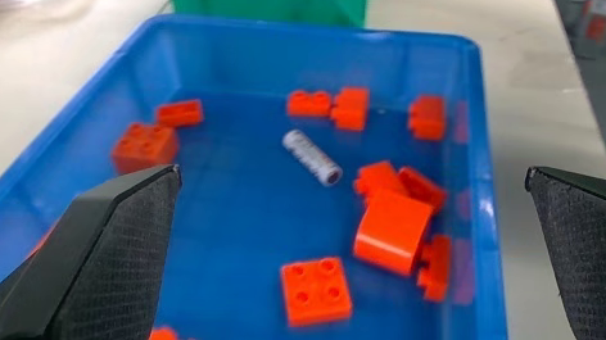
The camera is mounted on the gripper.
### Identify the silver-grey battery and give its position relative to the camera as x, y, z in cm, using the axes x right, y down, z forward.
(-0.6, -0.4, 31.6)

